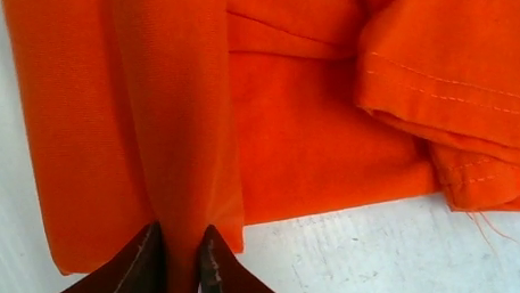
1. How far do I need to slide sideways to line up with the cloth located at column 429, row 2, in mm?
Right by 88 mm.
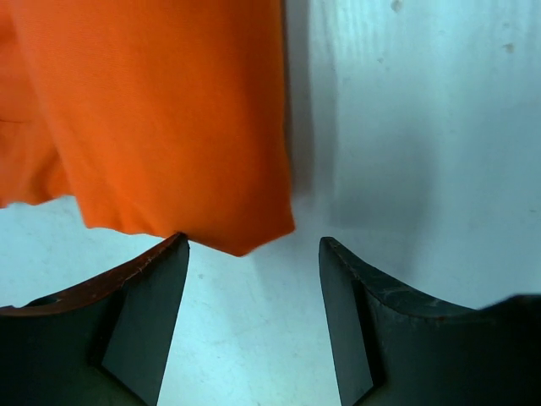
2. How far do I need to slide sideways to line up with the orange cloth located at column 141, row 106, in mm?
Left by 39 mm.
